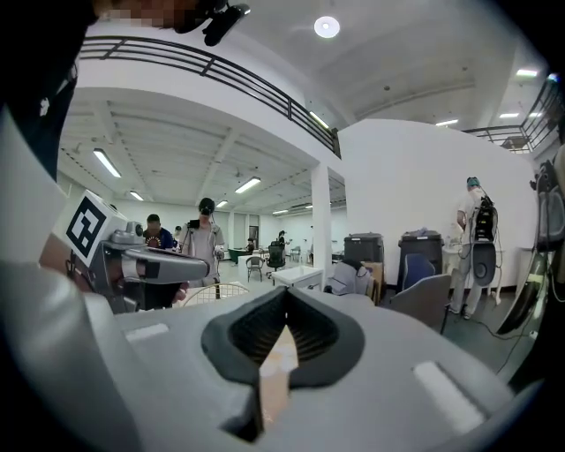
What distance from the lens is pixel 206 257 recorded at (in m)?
1.199

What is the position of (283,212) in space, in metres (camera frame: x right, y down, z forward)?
(-0.053, -0.418, 5.561)

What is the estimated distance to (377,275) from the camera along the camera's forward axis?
138.8 centimetres

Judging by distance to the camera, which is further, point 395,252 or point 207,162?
point 207,162

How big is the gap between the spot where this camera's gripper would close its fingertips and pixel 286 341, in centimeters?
51.7

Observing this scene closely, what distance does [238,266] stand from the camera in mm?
4132

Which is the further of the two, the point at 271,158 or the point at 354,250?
the point at 271,158

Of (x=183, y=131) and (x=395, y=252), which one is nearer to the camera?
(x=183, y=131)

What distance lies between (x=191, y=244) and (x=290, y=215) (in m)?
4.895

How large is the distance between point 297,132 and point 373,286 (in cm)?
224.7

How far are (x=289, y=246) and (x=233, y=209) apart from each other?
2.890 meters

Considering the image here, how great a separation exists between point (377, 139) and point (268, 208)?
4466 mm

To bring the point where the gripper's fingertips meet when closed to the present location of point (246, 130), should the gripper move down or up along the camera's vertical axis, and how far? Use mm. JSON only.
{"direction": "up", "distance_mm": 1194}

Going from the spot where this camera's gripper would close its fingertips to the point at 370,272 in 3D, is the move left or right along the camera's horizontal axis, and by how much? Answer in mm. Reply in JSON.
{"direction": "right", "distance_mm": 1089}

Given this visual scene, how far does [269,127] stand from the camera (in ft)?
4.850

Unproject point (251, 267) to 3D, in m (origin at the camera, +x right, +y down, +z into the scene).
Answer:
(-0.970, 1.311, 3.597)

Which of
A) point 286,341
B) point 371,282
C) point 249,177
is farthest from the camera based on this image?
point 249,177

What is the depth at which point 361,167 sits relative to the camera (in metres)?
2.384

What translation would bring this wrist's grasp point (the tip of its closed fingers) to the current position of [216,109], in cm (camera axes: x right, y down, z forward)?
(-71.5, -124.0, 94.6)

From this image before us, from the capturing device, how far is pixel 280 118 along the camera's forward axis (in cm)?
161.1

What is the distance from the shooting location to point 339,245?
5.041 metres

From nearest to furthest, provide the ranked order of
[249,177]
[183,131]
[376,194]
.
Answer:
1. [183,131]
2. [376,194]
3. [249,177]

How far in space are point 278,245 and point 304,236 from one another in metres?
1.628

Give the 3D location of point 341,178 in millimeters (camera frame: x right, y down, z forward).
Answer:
(1238, -959, 2712)

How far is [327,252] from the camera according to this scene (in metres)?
2.032

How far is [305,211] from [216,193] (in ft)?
11.251

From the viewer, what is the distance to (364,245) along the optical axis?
1700 millimetres
